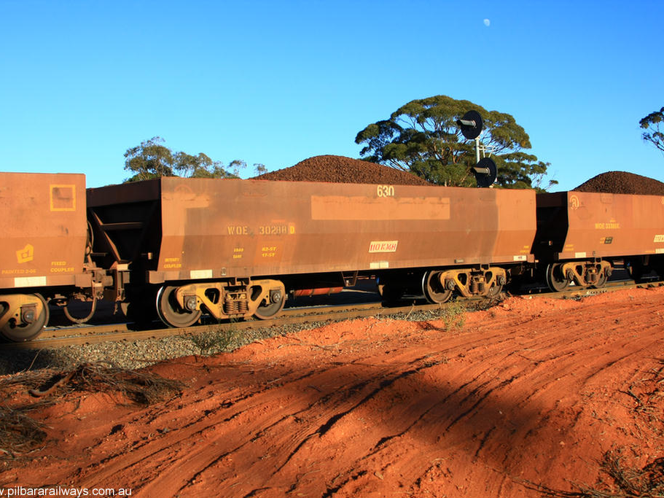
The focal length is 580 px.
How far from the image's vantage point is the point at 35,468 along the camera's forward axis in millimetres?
4577

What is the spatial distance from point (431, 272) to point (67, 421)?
10.2m

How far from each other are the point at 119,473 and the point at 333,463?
1.62 m

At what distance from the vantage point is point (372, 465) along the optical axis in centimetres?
442

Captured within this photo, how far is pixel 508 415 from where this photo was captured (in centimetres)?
540

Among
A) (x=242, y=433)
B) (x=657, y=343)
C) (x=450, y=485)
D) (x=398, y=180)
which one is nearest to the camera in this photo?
(x=450, y=485)

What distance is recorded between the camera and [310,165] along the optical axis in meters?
32.6

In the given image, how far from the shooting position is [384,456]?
4571 mm

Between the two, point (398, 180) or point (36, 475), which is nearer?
point (36, 475)

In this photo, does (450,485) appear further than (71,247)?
No

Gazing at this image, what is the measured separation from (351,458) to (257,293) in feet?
26.2

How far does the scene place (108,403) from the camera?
6089mm

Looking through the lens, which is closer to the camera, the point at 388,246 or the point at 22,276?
the point at 22,276

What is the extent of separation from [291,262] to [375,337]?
3.23 meters

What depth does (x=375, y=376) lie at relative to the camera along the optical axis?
6586 millimetres

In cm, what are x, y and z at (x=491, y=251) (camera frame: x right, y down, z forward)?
(407, 5, 1489)

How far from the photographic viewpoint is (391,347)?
8.48 m

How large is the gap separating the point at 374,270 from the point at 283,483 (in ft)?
31.7

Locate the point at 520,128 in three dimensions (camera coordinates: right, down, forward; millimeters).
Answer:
(15258, -9760, 47415)

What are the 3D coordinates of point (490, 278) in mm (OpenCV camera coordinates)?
(4175, 788, 15424)

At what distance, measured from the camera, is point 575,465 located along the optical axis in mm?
4552

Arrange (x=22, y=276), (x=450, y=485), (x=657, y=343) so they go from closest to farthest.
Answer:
(x=450, y=485) → (x=657, y=343) → (x=22, y=276)

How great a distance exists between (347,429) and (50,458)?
245 cm
